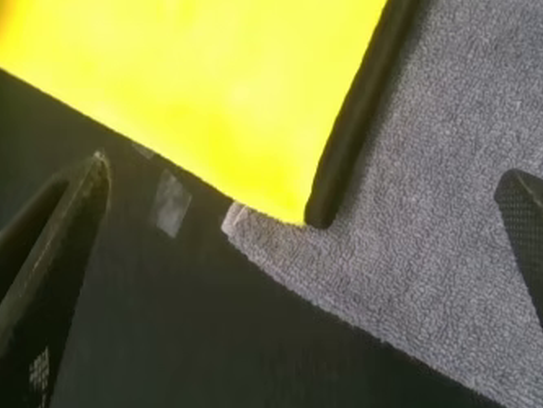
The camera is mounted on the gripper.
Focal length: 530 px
How far does the spot at 403,178 sit from the yellow towel at pixel 180,18, in inches?
4.8 inches
Camera distance of the yellow towel at pixel 180,18, in inches?
9.3 inches
Estimate how far the grey towel at pixel 522,53 lies from the spot at 392,252 in the physical scene. (Unit: inches)
3.2 inches
I'd like the distance from the camera to the spot at 403,178. (Unit: inches)
7.7 inches
Distance, the spot at 312,222 to the spot at 168,325, in inches?
3.8 inches
Quick one: depth of the grey towel at pixel 522,53, in inches?
6.9 inches
